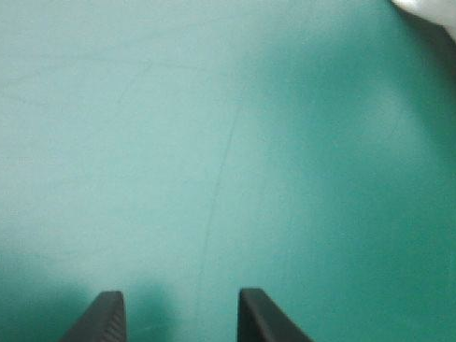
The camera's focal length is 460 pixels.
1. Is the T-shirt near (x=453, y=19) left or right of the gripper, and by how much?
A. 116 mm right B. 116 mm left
A. 116 mm right
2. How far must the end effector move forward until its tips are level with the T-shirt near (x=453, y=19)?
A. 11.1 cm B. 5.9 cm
A. 11.1 cm
